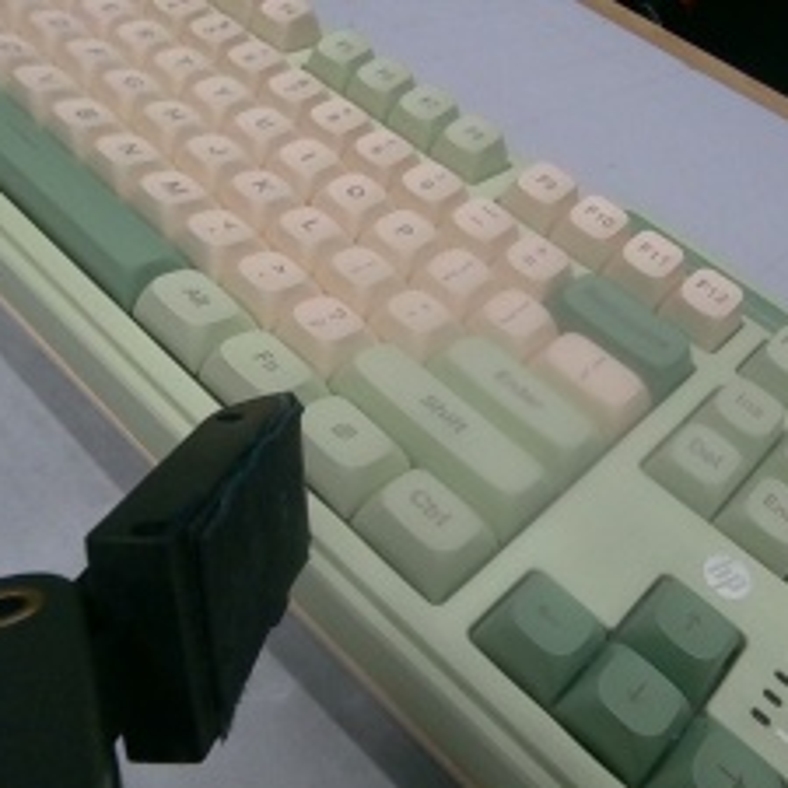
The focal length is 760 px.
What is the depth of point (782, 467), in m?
0.170
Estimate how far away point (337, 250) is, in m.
0.186
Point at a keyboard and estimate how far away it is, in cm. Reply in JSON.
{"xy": [236, 208], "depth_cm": 19.0}
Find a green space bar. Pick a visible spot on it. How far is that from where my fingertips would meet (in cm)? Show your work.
Where the fingertips would meet: pixel (556, 464), depth ≈ 11.2 cm
Green space bar: pixel (61, 194), depth ≈ 17.5 cm
Forward = object depth - fingertip depth = 17.5 - 11.2 = 6.3 cm
Right of the fingertips ≈ -10.9 cm
Down from the fingertips ≈ -5.9 cm
Straight-line distance = √(forward² + right² + down²) = √(6.3² + (-10.9)² + (-5.9)²) = 13.9 cm
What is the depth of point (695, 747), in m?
0.123
